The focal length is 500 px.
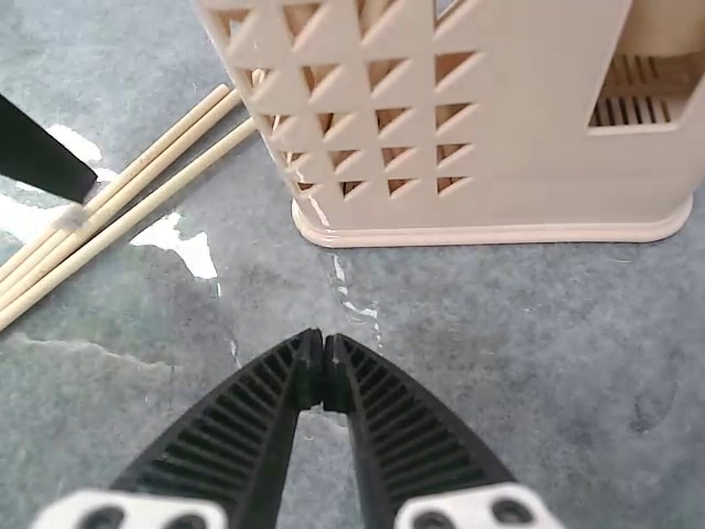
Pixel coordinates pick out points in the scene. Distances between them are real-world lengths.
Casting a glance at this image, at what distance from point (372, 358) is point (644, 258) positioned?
0.369ft

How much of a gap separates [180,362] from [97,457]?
40 mm

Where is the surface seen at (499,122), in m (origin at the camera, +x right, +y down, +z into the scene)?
(0.035, -0.037, 0.128)

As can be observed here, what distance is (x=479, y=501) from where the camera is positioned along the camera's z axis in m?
0.07

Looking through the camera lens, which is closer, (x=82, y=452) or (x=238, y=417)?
(x=238, y=417)

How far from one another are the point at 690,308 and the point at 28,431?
23.1 cm

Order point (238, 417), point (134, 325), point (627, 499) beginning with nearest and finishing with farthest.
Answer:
point (238, 417) → point (627, 499) → point (134, 325)

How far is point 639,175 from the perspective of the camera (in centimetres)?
14.7

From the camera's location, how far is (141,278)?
200 mm

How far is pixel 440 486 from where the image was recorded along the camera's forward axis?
3.22 inches

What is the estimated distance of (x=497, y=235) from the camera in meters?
0.18

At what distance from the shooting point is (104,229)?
21.4cm

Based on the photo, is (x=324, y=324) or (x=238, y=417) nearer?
(x=238, y=417)

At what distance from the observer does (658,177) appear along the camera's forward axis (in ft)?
0.48

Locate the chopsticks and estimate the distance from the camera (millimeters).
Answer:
[139,212], 215 millimeters

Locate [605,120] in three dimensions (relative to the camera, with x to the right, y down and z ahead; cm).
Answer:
(7.3, -4.3, 15.0)

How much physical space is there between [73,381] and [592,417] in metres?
0.18

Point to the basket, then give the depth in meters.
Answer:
(475, 121), 0.129 meters

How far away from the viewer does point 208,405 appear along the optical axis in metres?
0.10
